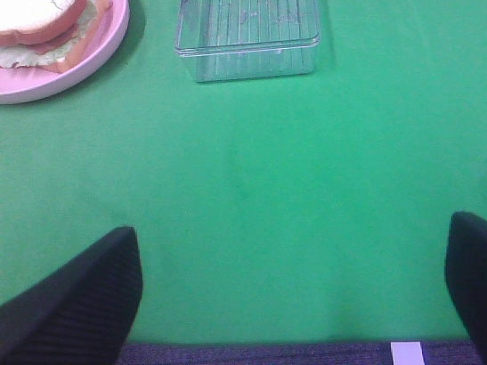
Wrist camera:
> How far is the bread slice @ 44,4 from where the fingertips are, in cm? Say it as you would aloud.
forty-three centimetres
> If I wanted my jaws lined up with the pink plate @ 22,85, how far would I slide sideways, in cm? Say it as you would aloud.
twenty-five centimetres to the left
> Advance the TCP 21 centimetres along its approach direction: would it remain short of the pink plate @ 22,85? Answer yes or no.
yes
